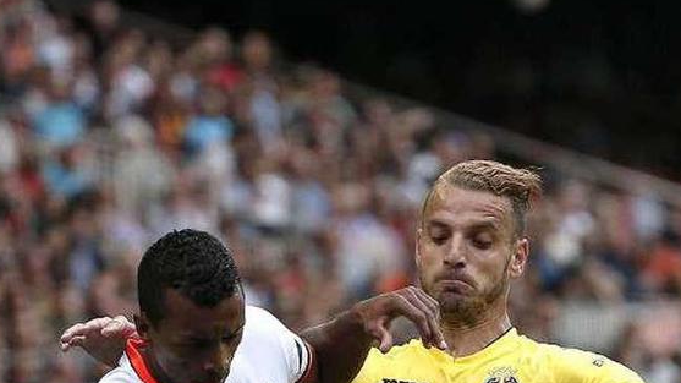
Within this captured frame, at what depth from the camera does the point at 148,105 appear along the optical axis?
3250 cm

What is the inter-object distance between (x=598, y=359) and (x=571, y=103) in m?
41.7

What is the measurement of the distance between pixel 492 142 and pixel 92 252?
1252cm

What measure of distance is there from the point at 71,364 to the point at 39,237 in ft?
6.97

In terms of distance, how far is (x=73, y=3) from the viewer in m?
37.6

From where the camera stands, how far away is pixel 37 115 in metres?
30.1

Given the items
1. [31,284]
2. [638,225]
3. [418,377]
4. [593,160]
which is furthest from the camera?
[593,160]

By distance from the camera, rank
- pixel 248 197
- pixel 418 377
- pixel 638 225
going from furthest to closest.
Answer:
1. pixel 638 225
2. pixel 248 197
3. pixel 418 377

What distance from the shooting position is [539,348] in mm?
10470

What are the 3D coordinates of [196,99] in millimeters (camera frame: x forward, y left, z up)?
(33528, 1175, 747)

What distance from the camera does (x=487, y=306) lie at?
34.1 ft

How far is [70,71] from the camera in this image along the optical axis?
31.7 metres

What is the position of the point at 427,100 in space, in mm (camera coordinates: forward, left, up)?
(52097, -1099, 1145)

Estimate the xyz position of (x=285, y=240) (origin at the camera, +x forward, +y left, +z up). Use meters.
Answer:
(31.20, 0.42, -0.37)

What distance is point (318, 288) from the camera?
2912cm

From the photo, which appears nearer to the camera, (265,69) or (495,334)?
(495,334)

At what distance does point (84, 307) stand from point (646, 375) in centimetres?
556

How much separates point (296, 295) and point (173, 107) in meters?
4.40

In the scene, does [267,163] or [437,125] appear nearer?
[267,163]

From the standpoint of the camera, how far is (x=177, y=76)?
1345 inches

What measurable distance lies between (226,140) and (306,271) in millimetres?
2608

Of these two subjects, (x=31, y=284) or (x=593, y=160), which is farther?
(x=593, y=160)

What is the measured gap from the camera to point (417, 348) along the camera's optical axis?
10.6 meters
